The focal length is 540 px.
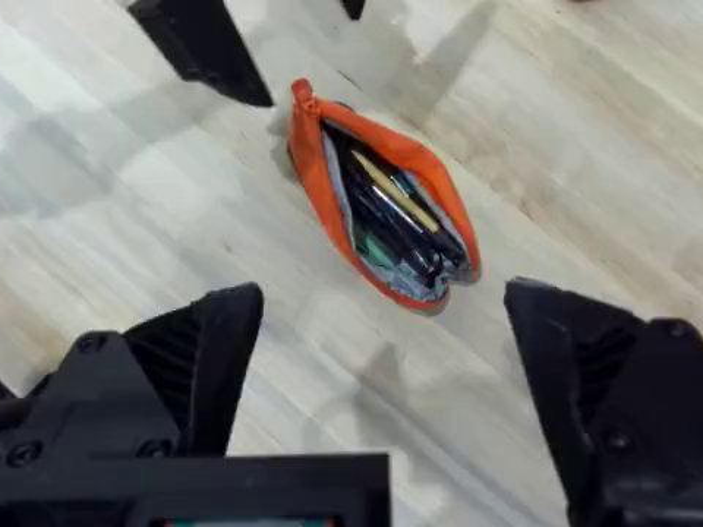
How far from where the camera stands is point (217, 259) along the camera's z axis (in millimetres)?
539

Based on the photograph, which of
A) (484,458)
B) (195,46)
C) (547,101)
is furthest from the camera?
(547,101)

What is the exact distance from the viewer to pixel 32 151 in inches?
22.54

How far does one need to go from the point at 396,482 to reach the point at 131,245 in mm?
347

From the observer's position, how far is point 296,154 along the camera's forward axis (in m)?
0.50

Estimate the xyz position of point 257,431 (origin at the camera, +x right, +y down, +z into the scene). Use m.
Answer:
(-0.089, 0.158, 0.515)

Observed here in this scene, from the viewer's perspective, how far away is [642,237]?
19.79 inches

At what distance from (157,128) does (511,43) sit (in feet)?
1.23

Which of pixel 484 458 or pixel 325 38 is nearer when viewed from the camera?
pixel 484 458

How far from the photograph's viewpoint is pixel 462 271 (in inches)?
18.60

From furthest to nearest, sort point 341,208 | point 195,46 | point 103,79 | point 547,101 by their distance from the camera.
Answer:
1. point 103,79
2. point 547,101
3. point 341,208
4. point 195,46

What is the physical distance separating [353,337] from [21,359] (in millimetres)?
327

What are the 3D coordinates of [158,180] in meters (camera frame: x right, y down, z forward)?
(-0.195, -0.084, 0.556)

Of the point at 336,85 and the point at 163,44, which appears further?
the point at 336,85

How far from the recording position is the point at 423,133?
1.758 feet

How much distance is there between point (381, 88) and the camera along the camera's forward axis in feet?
1.79

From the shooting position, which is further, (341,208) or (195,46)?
(341,208)

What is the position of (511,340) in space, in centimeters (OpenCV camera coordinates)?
(15.2, 7.3, 50.3)

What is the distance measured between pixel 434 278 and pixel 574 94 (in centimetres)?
24.3

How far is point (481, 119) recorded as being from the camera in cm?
53.2

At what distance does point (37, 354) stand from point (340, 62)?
421mm

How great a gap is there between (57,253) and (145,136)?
0.15 metres

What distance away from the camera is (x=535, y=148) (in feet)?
1.72
